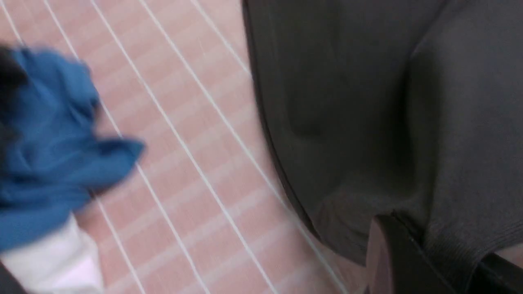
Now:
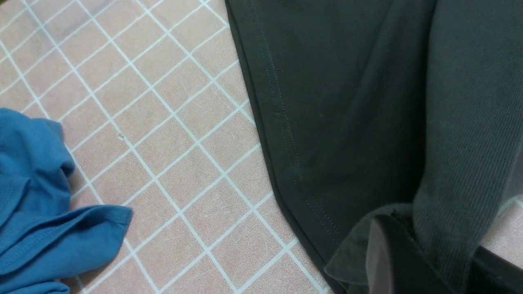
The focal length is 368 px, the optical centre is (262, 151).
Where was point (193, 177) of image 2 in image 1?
[199, 119]
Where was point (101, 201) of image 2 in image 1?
[118, 131]
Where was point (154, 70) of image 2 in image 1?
[175, 27]
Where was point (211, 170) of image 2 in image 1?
[214, 115]
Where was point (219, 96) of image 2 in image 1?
[228, 54]
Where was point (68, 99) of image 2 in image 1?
[96, 41]
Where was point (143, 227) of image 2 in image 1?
[153, 155]
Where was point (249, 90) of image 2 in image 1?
[254, 52]
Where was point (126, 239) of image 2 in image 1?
[137, 162]
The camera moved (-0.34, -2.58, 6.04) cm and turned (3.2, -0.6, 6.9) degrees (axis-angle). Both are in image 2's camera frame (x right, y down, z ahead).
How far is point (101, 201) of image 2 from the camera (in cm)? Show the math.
In image 1: (118, 131)
Lens distortion: small
With the camera's turn undone = (118, 131) rotated by (-3.2, 0.6, -6.9) degrees = (122, 169)
Shift in y = 169 - 201 = -32 px
Pixels from centre = 169 - 151 = 18 px
Depth = (focal length * move down - pixels from centre * move ahead) / shift = (368 * (-2.58) - 18 * 6.04) / (-32) = (-949.44 - 108.72) / (-32) = -1058.16 / (-32) = 33.1 cm
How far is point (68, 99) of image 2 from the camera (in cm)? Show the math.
In image 1: (96, 41)
Lens distortion: small
With the camera's turn undone = (96, 41) rotated by (-3.2, 0.6, -6.9) degrees = (92, 83)
Shift in x = 92 - 68 = 24 px
Pixels from centre = 92 - 262 = -170 px
Depth = (focal length * move right - pixels from centre * move ahead) / shift = (368 * (-0.34) - (-170) * 6.04) / 24 = (-125.12 - (-1026.8)) / 24 = 901.68 / 24 = 37.6 cm
